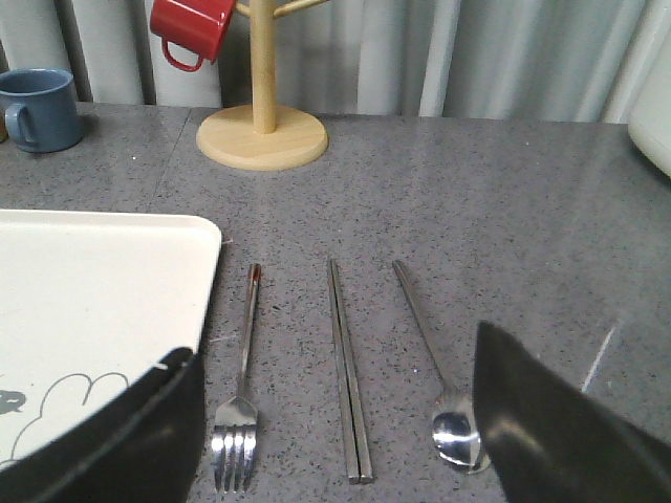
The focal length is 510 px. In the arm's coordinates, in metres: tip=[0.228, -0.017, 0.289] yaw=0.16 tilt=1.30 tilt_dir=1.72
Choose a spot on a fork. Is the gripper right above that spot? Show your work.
Fork: pixel (242, 389)
Going straight down, the gripper lands: below the image
Offset right in the image ≈ -0.060 m
Offset up in the image ≈ 0.133 m
Image right, in the arm's axes = (cos(yaw), sin(yaw)) = (cos(0.16), sin(0.16)) = (0.987, 0.159)
Image up, in the arm's axes = (-sin(yaw), cos(yaw)) = (-0.159, 0.987)
Move = offset right × image right + offset up × image up = -0.060 × (0.987, 0.159) + 0.133 × (-0.159, 0.987) = (-0.080, 0.122) m
New position = tip + move = (0.228, -0.017) + (-0.080, 0.122) = (0.148, 0.105) m
Distance to move = √((-0.080)² + 0.122²) = 0.146 m
Lined up (within 0.02 m)? 0.146 ≥ 0.02, so no
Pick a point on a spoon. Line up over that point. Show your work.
Spoon: pixel (435, 362)
Going straight down, the gripper lands: below the image
Offset right in the image ≈ 0.067 m
Offset up in the image ≈ 0.159 m
Image right, in the arm's axes = (cos(yaw), sin(yaw)) = (cos(0.16), sin(0.16)) = (0.987, 0.159)
Image up, in the arm's axes = (-sin(yaw), cos(yaw)) = (-0.159, 0.987)
Move = offset right × image right + offset up × image up = 0.067 × (0.987, 0.159) + 0.159 × (-0.159, 0.987) = (0.041, 0.168) m
New position = tip + move = (0.228, -0.017) + (0.041, 0.168) = (0.269, 0.151) m
Distance to move = √(0.041² + 0.168²) = 0.173 m
Lined up already (within 0.02 m)? 0.173 ≥ 0.02, so no
